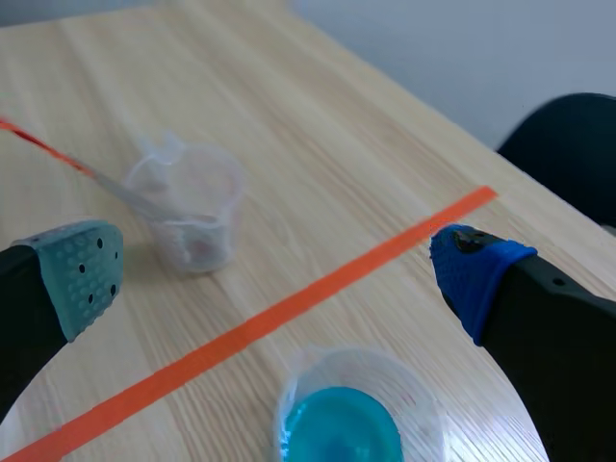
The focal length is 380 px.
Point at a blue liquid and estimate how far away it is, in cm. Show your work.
Pixel: (339, 423)
Opposite edges: (285, 424), (395, 424)
Size in pixels = 395 - 285 = 110 px
Real size ≈ 7.7 cm
Distance = focal length × real size / size in pixels = 380 × 7.7 / 110 = 26.6 cm
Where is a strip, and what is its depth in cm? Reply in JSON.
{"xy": [146, 392], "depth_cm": 28.3}
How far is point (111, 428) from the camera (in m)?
0.27
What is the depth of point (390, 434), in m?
0.26
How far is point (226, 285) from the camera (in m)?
0.35
